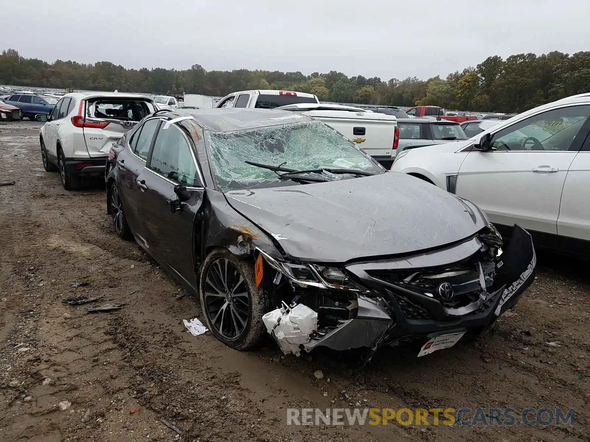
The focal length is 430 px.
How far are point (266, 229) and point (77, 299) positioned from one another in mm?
2262

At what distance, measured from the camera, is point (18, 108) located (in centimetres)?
2619

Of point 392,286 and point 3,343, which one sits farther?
point 3,343

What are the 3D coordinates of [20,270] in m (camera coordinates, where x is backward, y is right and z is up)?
(-4.56, -2.91, -0.52)

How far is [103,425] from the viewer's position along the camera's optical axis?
238 centimetres

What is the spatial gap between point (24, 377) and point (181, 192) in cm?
162

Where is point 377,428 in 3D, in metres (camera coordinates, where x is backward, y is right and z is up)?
(-2.37, 0.45, -1.14)

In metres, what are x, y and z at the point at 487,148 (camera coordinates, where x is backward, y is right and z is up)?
(-4.90, 2.20, 0.82)

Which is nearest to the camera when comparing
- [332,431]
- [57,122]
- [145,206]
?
[332,431]

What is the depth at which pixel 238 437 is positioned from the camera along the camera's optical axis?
2299 mm

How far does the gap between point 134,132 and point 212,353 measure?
3.18 meters

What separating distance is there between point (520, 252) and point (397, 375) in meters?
1.23

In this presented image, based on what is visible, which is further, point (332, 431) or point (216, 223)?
point (216, 223)

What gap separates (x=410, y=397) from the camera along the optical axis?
2.62m

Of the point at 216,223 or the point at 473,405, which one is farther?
the point at 216,223

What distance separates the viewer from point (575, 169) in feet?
13.5

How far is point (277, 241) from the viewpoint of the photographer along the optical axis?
264 cm

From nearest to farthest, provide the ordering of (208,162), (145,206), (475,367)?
1. (475,367)
2. (208,162)
3. (145,206)

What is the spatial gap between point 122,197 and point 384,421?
3930mm

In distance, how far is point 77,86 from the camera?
67188mm

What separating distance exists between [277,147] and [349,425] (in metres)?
2.37

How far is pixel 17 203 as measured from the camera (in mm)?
7344

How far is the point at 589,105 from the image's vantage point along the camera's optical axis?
423 cm
